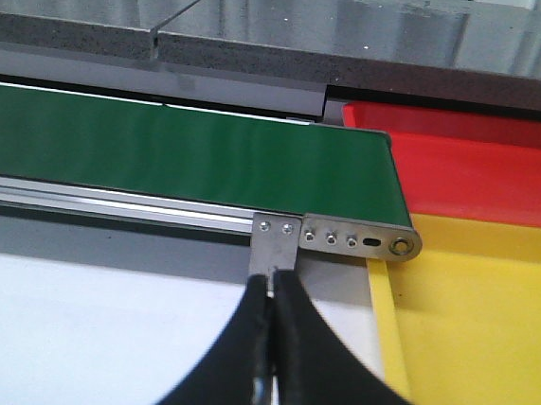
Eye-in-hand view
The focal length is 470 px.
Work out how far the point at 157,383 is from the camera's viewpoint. Looks like 282 millimeters.
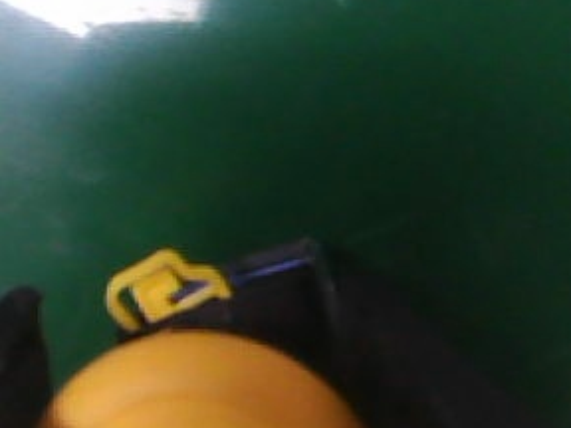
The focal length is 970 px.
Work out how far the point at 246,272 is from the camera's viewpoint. Looks like 121 millimeters.
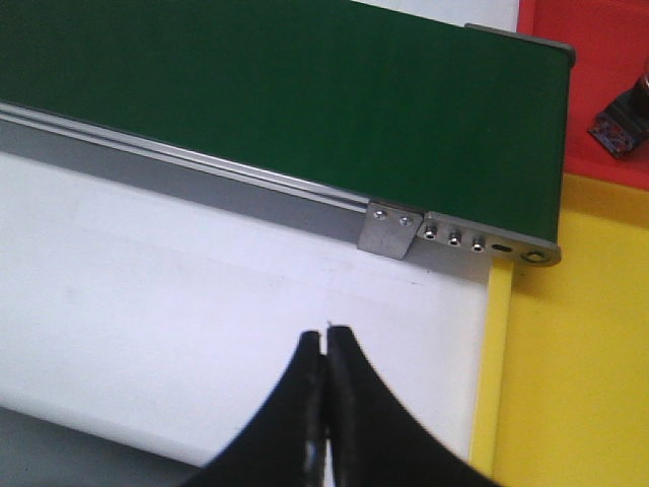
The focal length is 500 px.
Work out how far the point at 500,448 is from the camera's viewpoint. Looks like 304 millimeters.
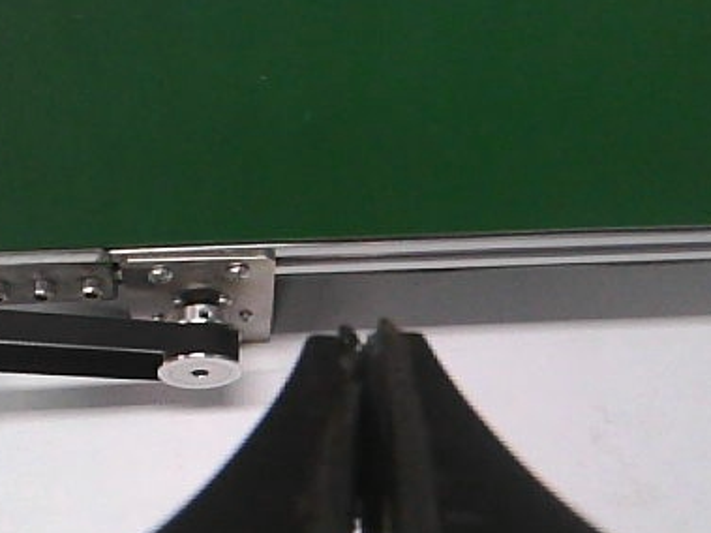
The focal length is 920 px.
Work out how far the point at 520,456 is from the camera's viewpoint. Looks like 345 millimeters.
